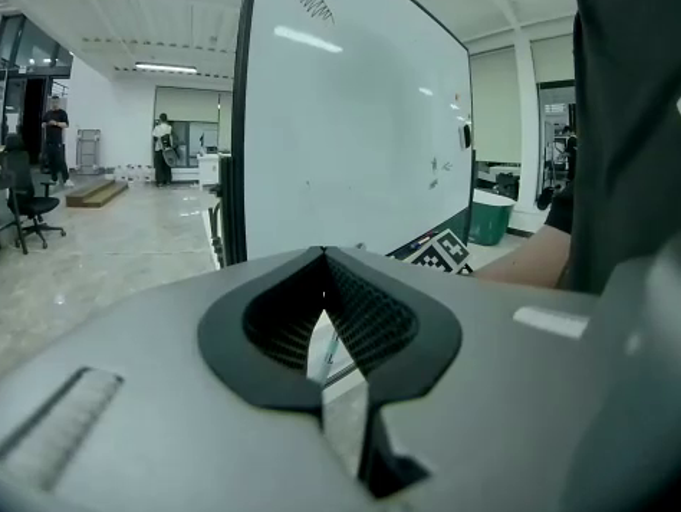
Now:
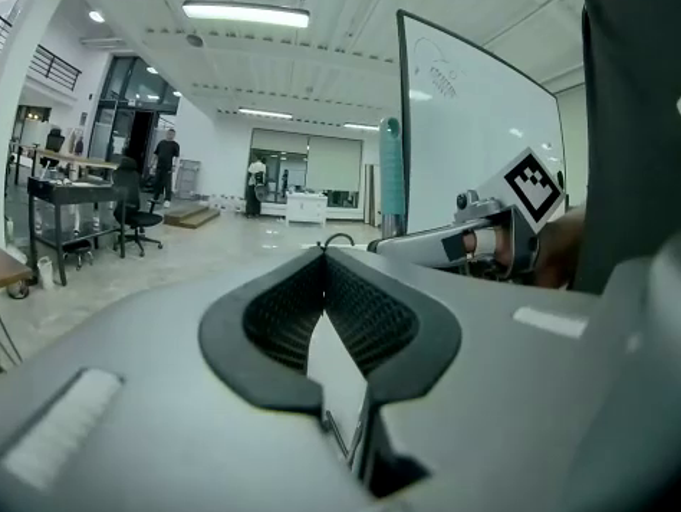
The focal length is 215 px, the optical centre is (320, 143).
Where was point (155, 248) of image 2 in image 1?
[58, 236]
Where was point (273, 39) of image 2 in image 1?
out of view
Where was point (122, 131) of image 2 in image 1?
[15, 105]
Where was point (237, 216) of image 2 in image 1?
[147, 186]
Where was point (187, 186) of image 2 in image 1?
[89, 159]
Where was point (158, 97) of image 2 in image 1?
[50, 59]
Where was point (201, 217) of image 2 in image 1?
[107, 193]
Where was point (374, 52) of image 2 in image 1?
out of view
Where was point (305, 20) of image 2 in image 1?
out of view
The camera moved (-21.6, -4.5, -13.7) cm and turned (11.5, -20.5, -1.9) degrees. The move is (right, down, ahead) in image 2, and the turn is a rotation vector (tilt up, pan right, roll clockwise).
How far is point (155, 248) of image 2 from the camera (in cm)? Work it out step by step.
Same point in image 1: (58, 236)
Lens distortion: too large to triangulate
Depth by eye ≈ 234.1 cm
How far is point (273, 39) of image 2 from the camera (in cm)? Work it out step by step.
Same point in image 1: out of view, so can't triangulate
Depth by eye ≈ 257.4 cm
